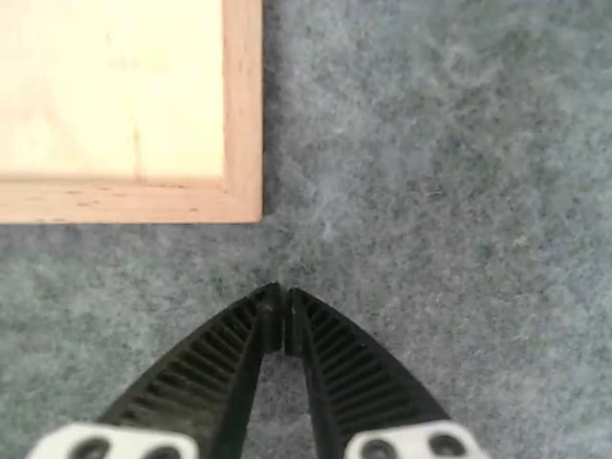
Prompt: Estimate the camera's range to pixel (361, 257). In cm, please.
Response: Maybe 12.3 cm.

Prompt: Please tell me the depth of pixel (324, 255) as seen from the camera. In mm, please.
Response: About 121 mm.

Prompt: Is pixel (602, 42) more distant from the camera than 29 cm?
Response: nope

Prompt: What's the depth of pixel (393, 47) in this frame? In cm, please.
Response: That's 11.7 cm.

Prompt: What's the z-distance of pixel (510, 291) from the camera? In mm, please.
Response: 131 mm, roughly.

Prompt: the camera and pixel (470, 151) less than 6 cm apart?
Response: nope

